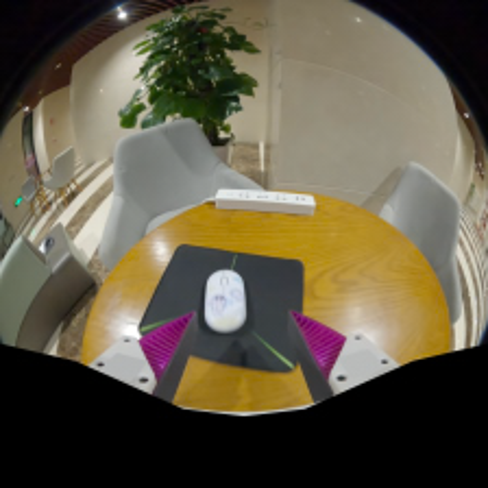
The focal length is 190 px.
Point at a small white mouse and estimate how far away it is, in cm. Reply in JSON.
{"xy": [225, 293], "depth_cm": 27.1}
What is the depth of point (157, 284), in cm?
30.6
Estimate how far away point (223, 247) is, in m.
0.371
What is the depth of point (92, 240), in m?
1.470
